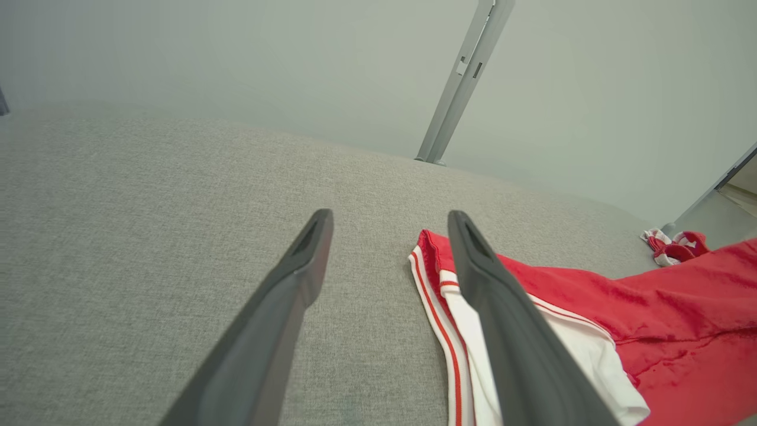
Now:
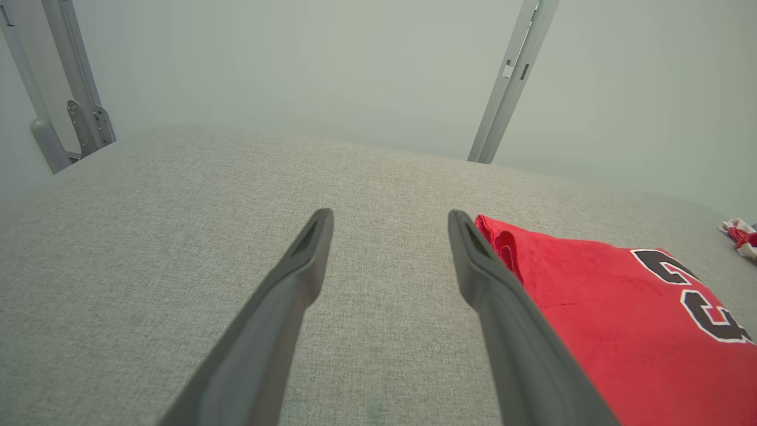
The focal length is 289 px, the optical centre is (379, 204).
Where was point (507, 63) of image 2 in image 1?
[462, 59]
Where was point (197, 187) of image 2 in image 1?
[87, 189]
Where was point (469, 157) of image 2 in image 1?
[418, 155]
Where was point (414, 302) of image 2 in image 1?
[344, 336]
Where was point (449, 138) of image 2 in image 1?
[400, 131]
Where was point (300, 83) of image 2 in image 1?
[239, 58]
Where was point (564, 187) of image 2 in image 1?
[507, 194]
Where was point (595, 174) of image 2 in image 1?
[535, 175]
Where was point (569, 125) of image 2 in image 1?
[515, 127]
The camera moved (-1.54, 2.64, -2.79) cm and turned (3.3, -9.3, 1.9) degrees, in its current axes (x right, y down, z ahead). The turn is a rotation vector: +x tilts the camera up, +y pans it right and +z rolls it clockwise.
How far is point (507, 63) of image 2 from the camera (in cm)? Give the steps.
Same point in image 1: (462, 59)
Lens distortion: small
Without the rotation = (462, 59) rotated by (-3.3, 9.3, -1.9) degrees = (508, 68)
Disparity in y = 68 − 63 = 5 px, too small to triangulate
Depth ≈ 65.8 cm
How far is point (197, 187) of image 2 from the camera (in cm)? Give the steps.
Same point in image 1: (87, 189)
Lens distortion: too large to triangulate
Depth ≈ 28.8 cm
